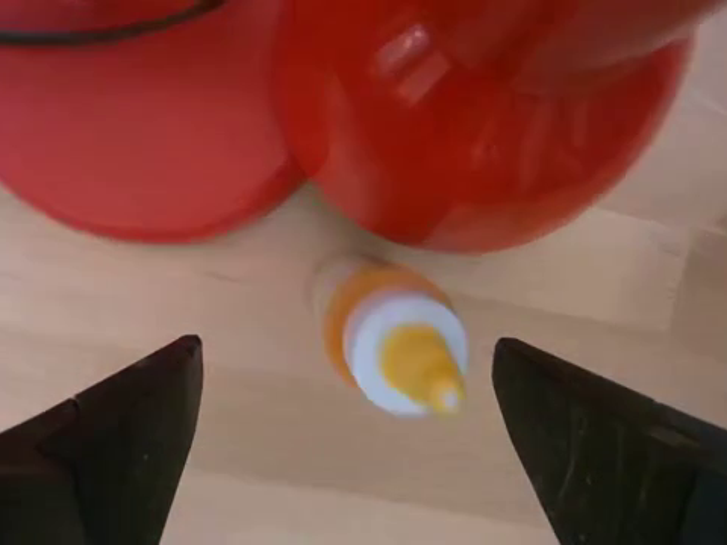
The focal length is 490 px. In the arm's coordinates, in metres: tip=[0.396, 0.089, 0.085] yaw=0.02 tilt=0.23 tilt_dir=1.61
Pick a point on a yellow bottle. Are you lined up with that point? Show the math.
Yellow bottle: pixel (394, 335)
Spot straight below the gripper: (357, 357)
Error right in the picture: about 0.007 m
Error up in the picture: about 0.007 m
Picture right, in the arm's axes = (cos(yaw), sin(yaw)) = (cos(0.02), sin(0.02)) = (1.000, 0.020)
Picture up, in the arm's axes = (-sin(yaw), cos(yaw)) = (-0.020, 1.000)
Move = error right * picture right + error up * picture up = 0.007 * (1.000, 0.020) + 0.007 * (-0.020, 1.000) = (0.007, 0.007) m
New position = tip + move = (0.396, 0.089) + (0.007, 0.007) = (0.403, 0.096) m
Length of the move = sqrt(0.007^2 + 0.007^2) = 0.010 m
Lined up (within 0.02 m)? 0.010 < 0.02, so yes
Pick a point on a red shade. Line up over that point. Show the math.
Red shade: pixel (471, 108)
Spot straight below the gripper: (357, 357)
Error right in the picture: about 0.027 m
Error up in the picture: about 0.056 m
Picture right, in the arm's axes = (cos(yaw), sin(yaw)) = (cos(0.02), sin(0.02)) = (1.000, 0.020)
Picture up, in the arm's axes = (-sin(yaw), cos(yaw)) = (-0.020, 1.000)
Move = error right * picture right + error up * picture up = 0.027 * (1.000, 0.020) + 0.056 * (-0.020, 1.000) = (0.026, 0.057) m
New position = tip + move = (0.396, 0.089) + (0.026, 0.057) = (0.422, 0.146) m
Length of the move = sqrt(0.026^2 + 0.057^2) = 0.063 m
Lined up before moving (within 0.02 m)? 0.063 >= 0.02, so no
